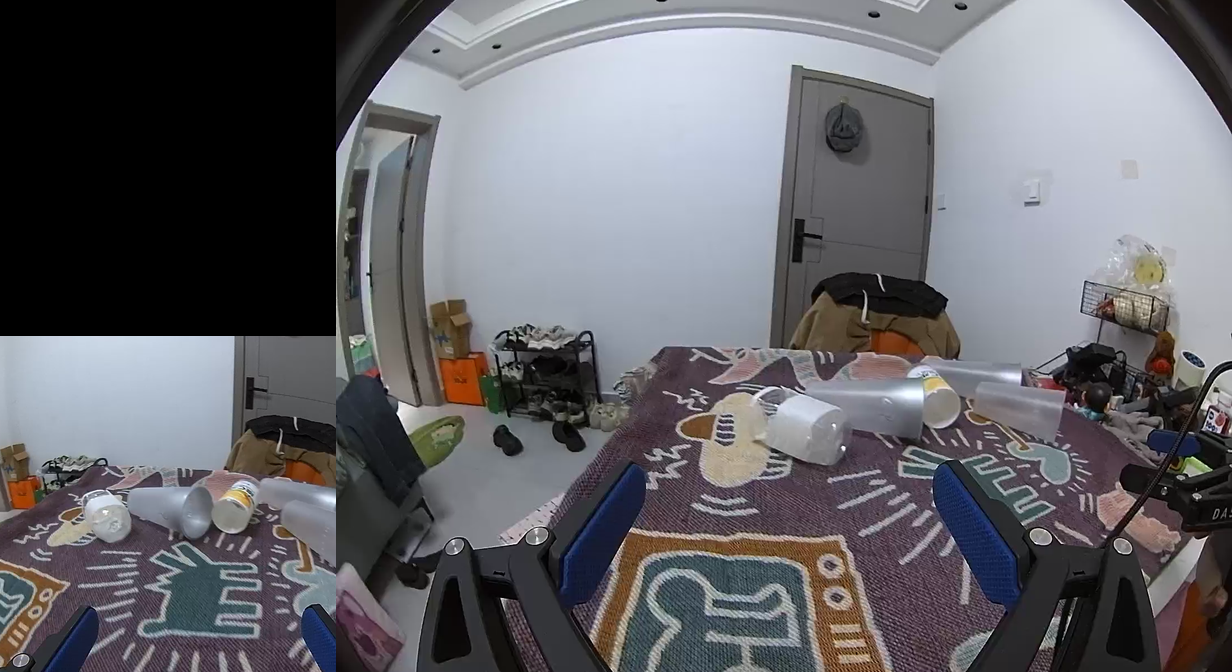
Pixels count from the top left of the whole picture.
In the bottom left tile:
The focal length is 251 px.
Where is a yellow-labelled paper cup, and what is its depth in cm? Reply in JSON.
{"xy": [236, 506], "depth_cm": 39.7}
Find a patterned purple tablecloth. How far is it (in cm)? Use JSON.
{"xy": [195, 581], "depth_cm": 31.8}
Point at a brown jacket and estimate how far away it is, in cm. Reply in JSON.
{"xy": [291, 452], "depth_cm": 104.2}
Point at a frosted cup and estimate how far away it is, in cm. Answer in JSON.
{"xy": [172, 511], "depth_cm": 37.4}
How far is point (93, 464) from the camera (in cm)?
182.6
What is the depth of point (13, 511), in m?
2.25
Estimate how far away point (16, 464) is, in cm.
200.4
